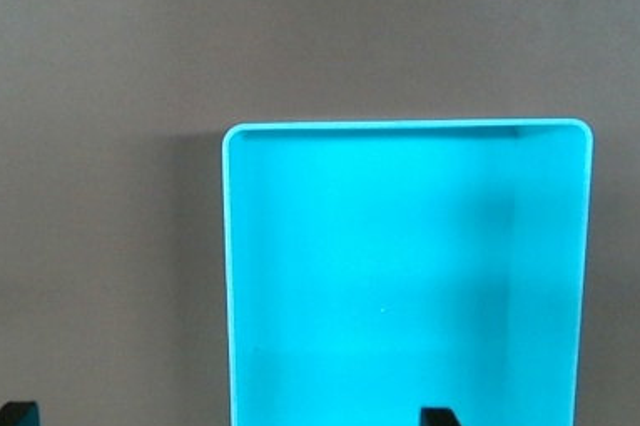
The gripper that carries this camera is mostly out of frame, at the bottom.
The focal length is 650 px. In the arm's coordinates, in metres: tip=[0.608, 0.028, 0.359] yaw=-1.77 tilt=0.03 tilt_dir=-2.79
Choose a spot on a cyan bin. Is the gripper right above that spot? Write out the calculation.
Cyan bin: pixel (405, 256)
Where the gripper would land: (254, 198)
Gap right in the image ≈ 0.123 m
Gap up in the image ≈ -0.051 m
Image right, in the arm's axes = (cos(yaw), sin(yaw)) = (cos(-1.77), sin(-1.77)) = (-0.198, -0.980)
Image up, in the arm's axes = (-sin(yaw), cos(yaw)) = (0.980, -0.198)
Move = gap right × image right + gap up × image up = 0.123 × (-0.198, -0.980) + (-0.051) × (0.980, -0.198) = (-0.074, -0.110) m
Goal = tip + move = (0.608, 0.028) + (-0.074, -0.110) = (0.534, -0.082) m
Distance to move = √((-0.074)² + (-0.110)²) = 0.133 m
Lined up (within 0.02 m)? 0.133 ≥ 0.02, so no
